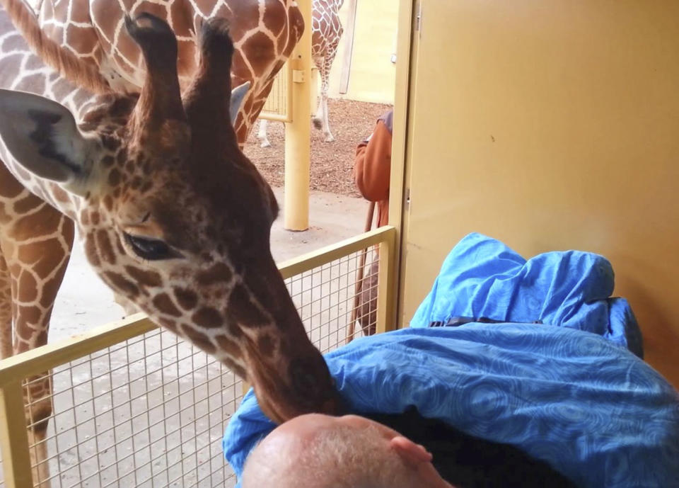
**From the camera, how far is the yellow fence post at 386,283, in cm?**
364.3

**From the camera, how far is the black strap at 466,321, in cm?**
305.1

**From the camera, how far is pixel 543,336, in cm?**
276.1

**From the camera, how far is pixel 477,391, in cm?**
252.1

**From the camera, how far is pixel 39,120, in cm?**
256.2

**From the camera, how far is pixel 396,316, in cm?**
377.2

